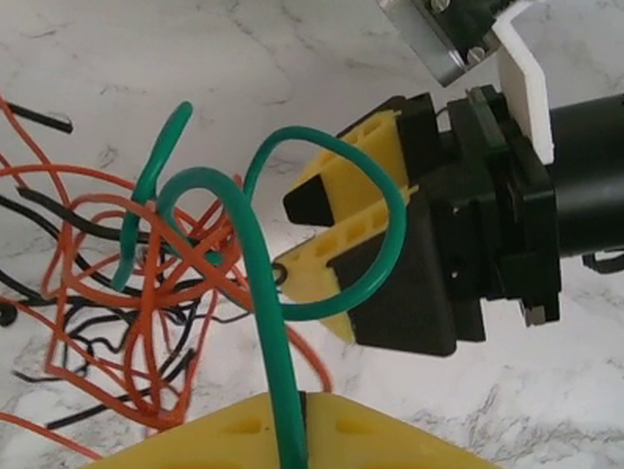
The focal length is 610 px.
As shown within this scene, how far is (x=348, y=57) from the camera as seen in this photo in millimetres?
392

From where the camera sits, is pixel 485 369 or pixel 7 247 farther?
pixel 485 369

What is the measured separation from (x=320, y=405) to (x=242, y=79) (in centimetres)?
29.2

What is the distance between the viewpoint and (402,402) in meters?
0.347

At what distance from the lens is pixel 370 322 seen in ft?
0.701

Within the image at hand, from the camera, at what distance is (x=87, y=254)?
0.948 ft

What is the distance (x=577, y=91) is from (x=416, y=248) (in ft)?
1.193

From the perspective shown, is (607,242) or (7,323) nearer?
(607,242)

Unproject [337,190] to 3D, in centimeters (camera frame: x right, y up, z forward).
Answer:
(1.1, 1.9, 26.9)

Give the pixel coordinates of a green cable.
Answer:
[265,273]

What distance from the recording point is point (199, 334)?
11.97 inches

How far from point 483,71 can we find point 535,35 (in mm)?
75

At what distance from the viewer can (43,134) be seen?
11.55 inches

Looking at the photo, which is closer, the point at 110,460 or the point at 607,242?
the point at 110,460

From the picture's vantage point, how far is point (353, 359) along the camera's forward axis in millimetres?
340

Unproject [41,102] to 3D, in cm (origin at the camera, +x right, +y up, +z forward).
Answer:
(-13.4, 6.5, 29.7)

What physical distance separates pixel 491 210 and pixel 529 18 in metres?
0.354

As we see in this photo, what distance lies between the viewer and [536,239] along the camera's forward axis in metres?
0.192
